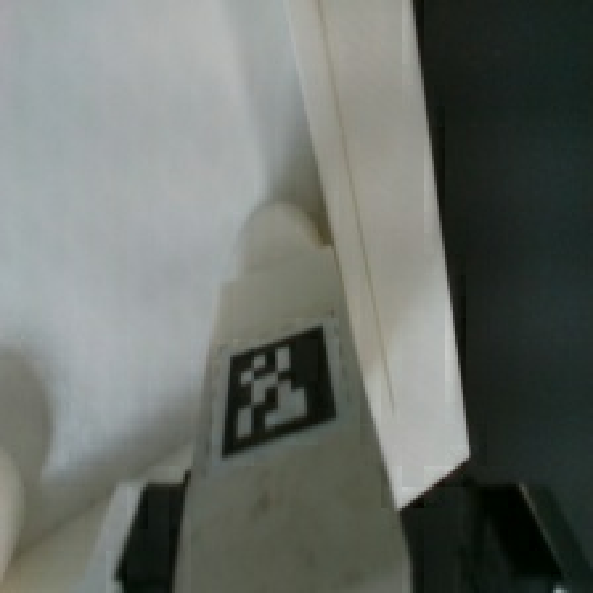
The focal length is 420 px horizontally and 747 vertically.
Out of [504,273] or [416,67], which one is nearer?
[416,67]

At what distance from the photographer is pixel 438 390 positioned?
13.0 cm

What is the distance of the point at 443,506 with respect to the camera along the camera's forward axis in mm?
178

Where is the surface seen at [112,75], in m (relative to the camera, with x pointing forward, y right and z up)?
(0.123, -0.055, 0.036)

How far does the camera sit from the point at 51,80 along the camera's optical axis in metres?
0.12

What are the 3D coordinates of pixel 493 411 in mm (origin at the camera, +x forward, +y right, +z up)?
(168, 77, -27)

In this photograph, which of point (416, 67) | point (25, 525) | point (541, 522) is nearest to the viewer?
point (541, 522)

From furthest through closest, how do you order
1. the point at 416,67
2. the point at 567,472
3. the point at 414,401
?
1. the point at 567,472
2. the point at 414,401
3. the point at 416,67

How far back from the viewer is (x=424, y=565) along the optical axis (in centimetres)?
18.4

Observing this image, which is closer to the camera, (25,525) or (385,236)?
(385,236)

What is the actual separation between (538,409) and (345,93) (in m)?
0.12

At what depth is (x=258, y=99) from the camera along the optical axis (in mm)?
129

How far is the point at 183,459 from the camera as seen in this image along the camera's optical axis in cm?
15.0

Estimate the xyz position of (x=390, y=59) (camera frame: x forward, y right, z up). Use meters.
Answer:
(0.105, 0.022, 0.033)

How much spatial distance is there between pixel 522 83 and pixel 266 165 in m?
0.09

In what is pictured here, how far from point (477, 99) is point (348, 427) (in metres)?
0.10

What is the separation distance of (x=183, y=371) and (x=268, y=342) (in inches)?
2.56

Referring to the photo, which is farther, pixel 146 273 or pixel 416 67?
pixel 146 273

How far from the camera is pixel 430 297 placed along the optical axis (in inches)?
4.81

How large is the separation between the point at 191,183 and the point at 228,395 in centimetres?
6.2

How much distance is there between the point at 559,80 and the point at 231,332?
4.71 inches

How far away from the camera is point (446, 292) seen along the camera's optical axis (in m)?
0.12

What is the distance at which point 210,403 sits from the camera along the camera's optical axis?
8.0 cm
